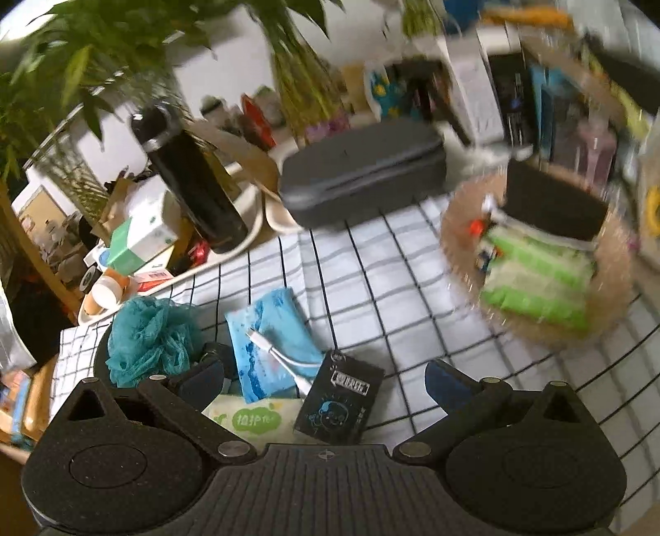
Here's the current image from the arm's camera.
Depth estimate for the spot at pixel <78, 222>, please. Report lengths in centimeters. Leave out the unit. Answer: 85.7
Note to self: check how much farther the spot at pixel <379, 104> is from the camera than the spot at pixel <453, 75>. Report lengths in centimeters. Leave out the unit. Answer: 12.4
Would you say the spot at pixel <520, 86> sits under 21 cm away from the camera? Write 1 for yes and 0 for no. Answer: 0
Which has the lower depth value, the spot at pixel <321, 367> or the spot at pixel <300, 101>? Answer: spot at pixel <321, 367>
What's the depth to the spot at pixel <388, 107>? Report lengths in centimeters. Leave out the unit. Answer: 43.9
